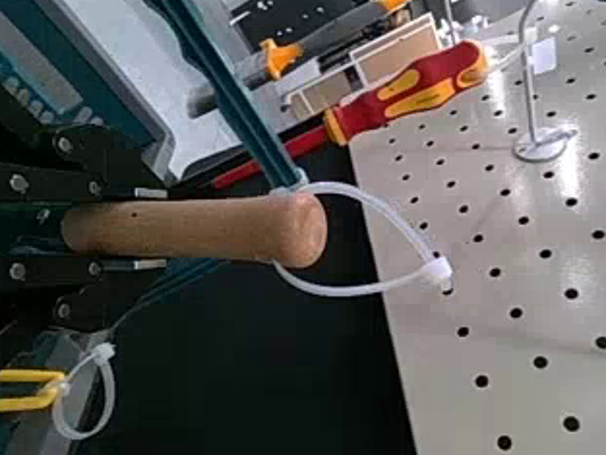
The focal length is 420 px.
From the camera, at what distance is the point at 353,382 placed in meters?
0.254

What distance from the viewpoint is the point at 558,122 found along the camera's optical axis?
28.5cm

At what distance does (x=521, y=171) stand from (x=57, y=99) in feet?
1.079

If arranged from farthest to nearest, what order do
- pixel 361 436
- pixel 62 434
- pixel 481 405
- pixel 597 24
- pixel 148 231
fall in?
pixel 597 24, pixel 361 436, pixel 481 405, pixel 62 434, pixel 148 231

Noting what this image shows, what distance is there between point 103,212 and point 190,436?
22.0 cm

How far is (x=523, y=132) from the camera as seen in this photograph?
11.64 inches

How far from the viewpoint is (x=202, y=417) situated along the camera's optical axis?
0.292 meters

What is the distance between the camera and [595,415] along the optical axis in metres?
0.165

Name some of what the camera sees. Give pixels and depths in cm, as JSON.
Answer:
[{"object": "wooden handle", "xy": [196, 227], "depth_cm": 11.0}]

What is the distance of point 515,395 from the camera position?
7.32 inches

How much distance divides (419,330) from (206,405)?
16.2 cm

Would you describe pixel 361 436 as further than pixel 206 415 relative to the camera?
No

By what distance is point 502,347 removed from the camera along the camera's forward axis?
0.667 feet

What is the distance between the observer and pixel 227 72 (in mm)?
145

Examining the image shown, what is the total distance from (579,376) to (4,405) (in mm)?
229

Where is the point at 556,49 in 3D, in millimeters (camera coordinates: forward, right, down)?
(343, 219, -154)

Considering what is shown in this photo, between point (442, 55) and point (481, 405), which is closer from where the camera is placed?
point (481, 405)

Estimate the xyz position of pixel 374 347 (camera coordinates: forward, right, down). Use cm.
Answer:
(26.2, 4.6, 7.6)
